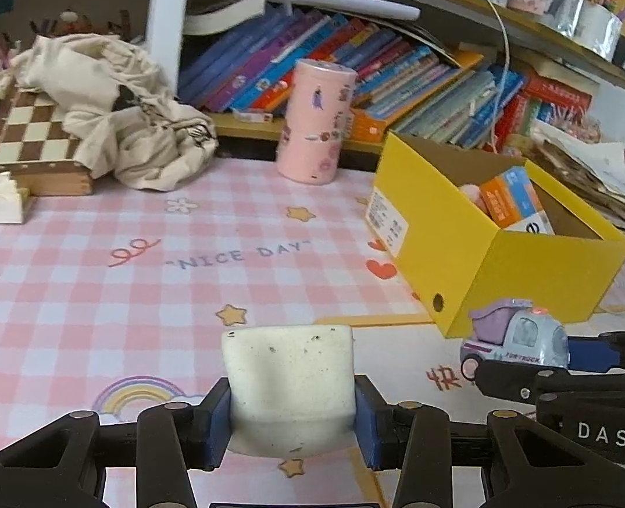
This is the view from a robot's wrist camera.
Query: Depth reading at the point at (334, 440)?
Result: About 13.5 centimeters.
Query: Tell me how far into the scene the point at (113, 178) sits, measured from the camera.
Result: Close to 51.2 centimeters.
Query: Along the viewing direction, how far away is the point at (250, 306)?
Result: 37.1 centimeters.
Query: What distance is the point at (484, 243) from the camera at?
Result: 33.7 centimeters, roughly.
Query: camera to the point at (21, 411) distance pls
Result: Somewhere near 23.1 centimeters.
Query: From the camera's point of view, is the point at (520, 487) or the point at (89, 36) farther away?
Result: My answer is the point at (89, 36).
Query: what is distance between the point at (21, 411) and the point at (334, 440)
Result: I get 22.9 centimeters.
